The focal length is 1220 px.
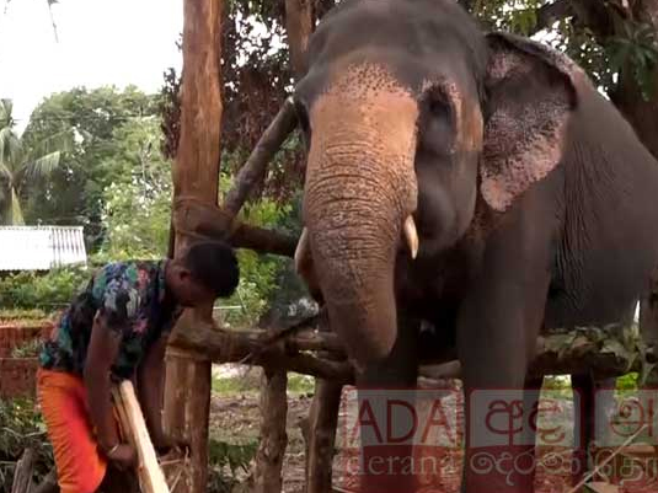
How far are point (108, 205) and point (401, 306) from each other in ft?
97.1

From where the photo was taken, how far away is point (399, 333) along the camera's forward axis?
4.68m

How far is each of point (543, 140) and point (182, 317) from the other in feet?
5.22

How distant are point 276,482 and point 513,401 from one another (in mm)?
2173

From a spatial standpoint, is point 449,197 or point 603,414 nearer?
point 449,197

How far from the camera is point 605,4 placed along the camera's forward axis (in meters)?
8.17

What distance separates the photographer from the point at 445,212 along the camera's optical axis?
399 cm

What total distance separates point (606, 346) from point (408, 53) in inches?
54.3

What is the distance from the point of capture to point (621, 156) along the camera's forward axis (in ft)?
18.2

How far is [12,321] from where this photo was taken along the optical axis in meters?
21.1

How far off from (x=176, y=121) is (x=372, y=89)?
5440mm

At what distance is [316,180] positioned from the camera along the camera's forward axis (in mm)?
3587

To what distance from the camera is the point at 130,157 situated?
37.8 m

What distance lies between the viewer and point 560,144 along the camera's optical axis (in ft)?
15.2

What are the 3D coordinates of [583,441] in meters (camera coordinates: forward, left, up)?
(6.50, -1.35, -1.04)

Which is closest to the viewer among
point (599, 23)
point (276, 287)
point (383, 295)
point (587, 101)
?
point (383, 295)

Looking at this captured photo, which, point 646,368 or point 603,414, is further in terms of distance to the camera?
point 603,414

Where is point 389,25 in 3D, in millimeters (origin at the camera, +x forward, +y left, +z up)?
(4077, -202, 742)

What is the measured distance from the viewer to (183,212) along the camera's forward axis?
4.80 metres

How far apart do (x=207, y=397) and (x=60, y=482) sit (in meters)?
0.74

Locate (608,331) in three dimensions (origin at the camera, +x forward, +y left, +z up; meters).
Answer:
(4.67, -1.07, -0.32)

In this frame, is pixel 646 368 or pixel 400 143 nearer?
pixel 400 143

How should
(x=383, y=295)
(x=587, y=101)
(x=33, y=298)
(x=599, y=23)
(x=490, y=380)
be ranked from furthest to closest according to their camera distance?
(x=33, y=298)
(x=599, y=23)
(x=587, y=101)
(x=490, y=380)
(x=383, y=295)
